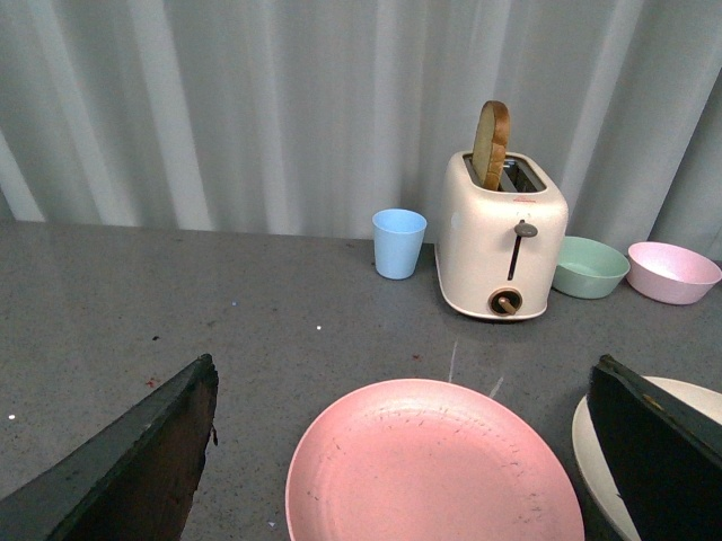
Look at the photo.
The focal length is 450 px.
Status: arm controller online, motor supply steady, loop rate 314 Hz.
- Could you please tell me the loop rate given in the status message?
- The loop rate is 314 Hz.
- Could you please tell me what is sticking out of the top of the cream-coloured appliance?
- A slice of bread
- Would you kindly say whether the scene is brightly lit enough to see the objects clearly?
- Yes, it's clearly lit
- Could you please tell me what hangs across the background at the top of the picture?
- A grey curtain
- Does the pink round matte plate seen at column 434, row 468 appear closer to the camera than the grey speckled tabletop seen at column 170, row 303 in this picture? Answer yes or no.
- Yes.
